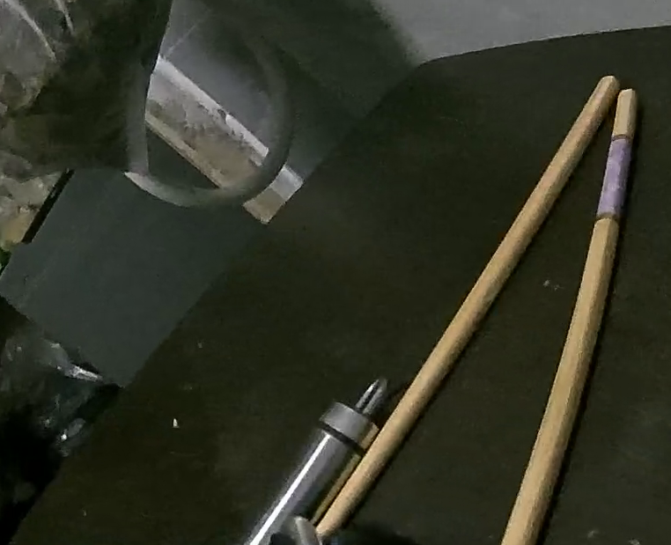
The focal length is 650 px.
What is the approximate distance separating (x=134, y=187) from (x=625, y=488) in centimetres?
98.0

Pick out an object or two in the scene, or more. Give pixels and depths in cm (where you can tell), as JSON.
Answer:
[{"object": "steel cylindrical handle", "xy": [302, 486], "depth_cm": 19.0}, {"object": "clear plastic bag", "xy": [20, 2]}]

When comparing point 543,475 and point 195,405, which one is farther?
point 195,405

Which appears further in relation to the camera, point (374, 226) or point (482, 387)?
point (374, 226)

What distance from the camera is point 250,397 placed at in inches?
11.12

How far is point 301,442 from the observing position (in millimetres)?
229

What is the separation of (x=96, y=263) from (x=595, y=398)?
3.161ft

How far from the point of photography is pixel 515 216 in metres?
0.228

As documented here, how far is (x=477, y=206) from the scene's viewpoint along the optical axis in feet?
0.825

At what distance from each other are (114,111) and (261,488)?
27.7 cm

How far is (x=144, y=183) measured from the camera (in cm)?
53.5

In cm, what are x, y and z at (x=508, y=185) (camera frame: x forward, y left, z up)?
(24.6, -6.7, 3.5)

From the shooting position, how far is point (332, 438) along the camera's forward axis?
19.2 cm

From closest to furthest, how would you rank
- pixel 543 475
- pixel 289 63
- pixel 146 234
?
pixel 543 475, pixel 289 63, pixel 146 234

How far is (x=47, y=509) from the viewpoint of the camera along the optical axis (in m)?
0.405

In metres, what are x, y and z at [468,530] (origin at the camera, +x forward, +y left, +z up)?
(0.147, -0.033, -0.062)

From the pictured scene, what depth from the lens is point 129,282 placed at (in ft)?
3.368

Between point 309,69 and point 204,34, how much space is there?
10.7 centimetres
